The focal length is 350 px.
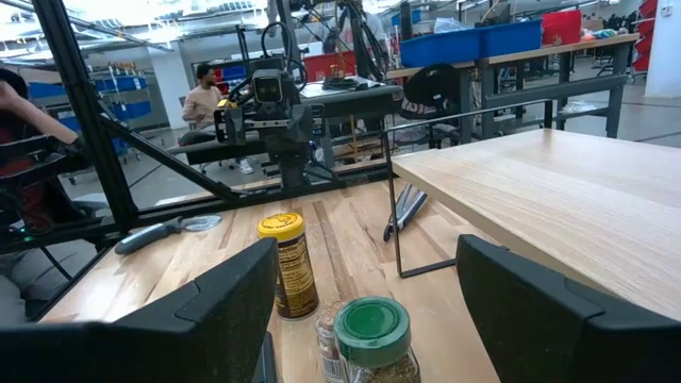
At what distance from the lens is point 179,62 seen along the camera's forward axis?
446.4 cm

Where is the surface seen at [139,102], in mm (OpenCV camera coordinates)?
(-2615, -1192, 4543)

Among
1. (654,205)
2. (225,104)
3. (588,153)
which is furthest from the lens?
(225,104)

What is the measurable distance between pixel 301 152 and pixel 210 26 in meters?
4.415

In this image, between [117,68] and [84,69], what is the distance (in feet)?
15.074

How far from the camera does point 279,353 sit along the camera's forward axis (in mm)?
336

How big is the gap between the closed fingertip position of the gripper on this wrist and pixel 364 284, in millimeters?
328

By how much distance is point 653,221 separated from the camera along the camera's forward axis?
18.5cm

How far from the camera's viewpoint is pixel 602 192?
226 millimetres

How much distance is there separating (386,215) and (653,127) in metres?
4.080

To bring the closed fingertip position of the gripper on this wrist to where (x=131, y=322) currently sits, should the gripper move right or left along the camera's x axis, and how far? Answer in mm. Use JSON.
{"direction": "left", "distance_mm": 45}

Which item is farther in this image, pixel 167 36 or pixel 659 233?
pixel 167 36

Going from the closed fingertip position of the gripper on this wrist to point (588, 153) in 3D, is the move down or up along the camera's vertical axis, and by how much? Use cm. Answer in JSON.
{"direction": "up", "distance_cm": 5.3}

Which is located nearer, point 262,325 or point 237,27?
point 262,325

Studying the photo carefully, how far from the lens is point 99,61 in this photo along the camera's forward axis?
14.191 feet

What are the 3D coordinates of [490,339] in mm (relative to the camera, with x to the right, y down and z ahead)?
(39, 38, 89)

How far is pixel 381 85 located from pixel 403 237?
0.806m

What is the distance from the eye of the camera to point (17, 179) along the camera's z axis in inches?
28.43

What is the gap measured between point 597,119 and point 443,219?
3.906 meters

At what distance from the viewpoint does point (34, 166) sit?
75.4cm

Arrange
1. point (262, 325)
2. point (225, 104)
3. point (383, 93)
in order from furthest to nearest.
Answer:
point (383, 93)
point (225, 104)
point (262, 325)

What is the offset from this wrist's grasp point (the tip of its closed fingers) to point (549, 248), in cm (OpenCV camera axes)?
(9.8, 1.0, 6.8)

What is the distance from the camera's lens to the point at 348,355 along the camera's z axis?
186 mm

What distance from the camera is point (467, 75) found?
2.771 metres

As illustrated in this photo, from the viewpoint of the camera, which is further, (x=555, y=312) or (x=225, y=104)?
(x=225, y=104)

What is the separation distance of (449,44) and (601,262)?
9.251ft

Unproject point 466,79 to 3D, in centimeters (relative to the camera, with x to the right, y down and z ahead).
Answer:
(102.5, -91.2, 277.1)
